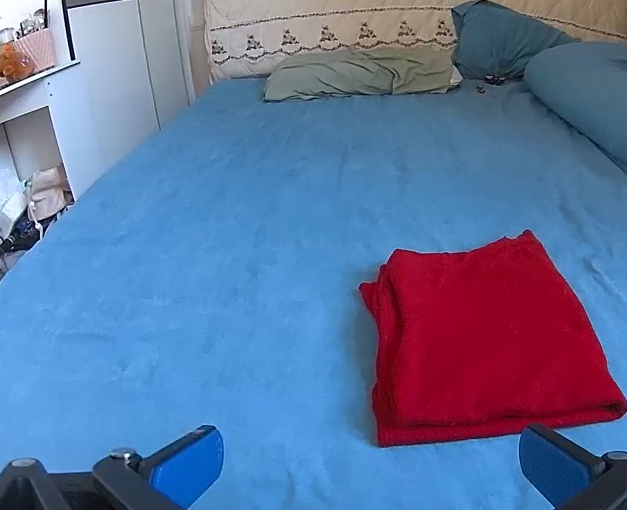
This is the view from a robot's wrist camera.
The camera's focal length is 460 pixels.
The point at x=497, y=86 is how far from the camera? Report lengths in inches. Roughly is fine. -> roughly 56in
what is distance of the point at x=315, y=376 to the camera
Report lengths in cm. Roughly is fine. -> roughly 41cm
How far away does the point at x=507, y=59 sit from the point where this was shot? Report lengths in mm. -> roughly 1472mm
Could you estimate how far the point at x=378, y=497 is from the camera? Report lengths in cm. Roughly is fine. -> roughly 29cm
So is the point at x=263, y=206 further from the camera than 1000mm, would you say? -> no
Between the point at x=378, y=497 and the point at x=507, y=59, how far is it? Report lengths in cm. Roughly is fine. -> roughly 162cm
